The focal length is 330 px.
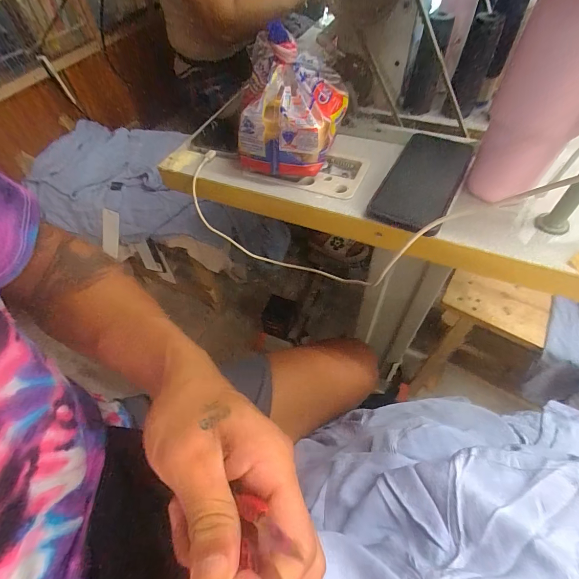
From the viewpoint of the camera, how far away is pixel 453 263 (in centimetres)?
35.6

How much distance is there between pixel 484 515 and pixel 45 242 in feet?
1.341

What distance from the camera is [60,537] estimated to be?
270mm

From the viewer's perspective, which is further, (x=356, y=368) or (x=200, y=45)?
(x=200, y=45)

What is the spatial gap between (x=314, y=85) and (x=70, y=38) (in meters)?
0.768

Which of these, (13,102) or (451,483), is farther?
(13,102)

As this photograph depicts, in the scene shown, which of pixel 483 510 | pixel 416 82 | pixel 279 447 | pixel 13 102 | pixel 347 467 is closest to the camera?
pixel 279 447

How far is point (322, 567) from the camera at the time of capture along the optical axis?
0.168 metres

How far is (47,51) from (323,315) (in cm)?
99.3

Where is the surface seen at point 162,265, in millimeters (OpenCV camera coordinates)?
(-326, -63, 858)

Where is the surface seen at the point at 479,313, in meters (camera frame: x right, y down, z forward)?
(0.353, 0.044, 0.614)

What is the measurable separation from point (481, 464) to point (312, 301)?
2.924ft

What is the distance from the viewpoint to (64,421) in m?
0.282

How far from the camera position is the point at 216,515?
0.161 metres

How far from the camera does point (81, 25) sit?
0.767 metres

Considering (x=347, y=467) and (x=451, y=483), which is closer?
(x=451, y=483)

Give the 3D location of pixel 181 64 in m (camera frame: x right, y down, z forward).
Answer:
(-0.282, -0.592, 0.858)

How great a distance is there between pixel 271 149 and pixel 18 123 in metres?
0.738

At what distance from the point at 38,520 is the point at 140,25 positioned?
1.013 m

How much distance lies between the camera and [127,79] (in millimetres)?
884

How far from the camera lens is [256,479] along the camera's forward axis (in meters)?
0.171

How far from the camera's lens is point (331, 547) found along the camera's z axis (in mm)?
234

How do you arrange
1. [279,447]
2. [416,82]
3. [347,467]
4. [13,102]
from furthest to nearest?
[13,102]
[416,82]
[347,467]
[279,447]
